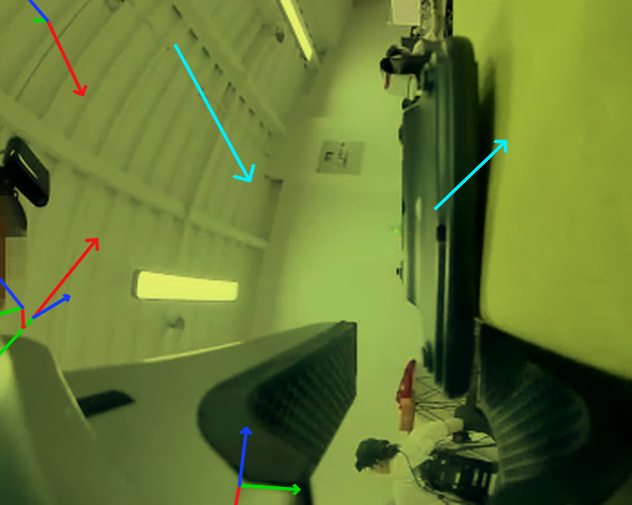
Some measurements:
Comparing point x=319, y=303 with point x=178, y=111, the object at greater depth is point x=319, y=303.
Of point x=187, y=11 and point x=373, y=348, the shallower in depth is point x=187, y=11.
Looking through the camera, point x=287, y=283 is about 353 centimeters away.
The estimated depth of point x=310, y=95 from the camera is 383 centimeters.
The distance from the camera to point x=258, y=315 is 363 centimeters.
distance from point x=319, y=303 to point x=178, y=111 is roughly 245 centimeters
